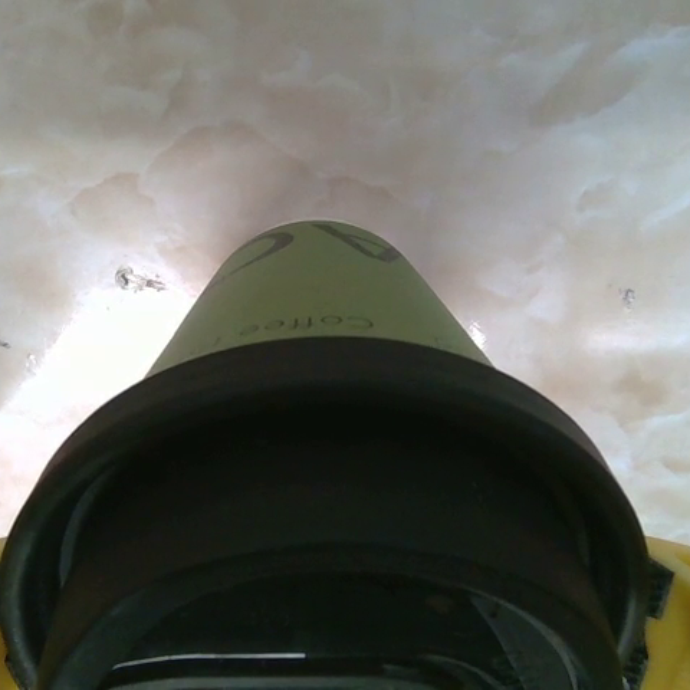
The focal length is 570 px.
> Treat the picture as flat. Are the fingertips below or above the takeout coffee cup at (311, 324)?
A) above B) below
B
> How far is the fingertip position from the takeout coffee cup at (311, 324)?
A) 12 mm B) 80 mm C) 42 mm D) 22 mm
C
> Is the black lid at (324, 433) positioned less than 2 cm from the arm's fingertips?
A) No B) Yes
A
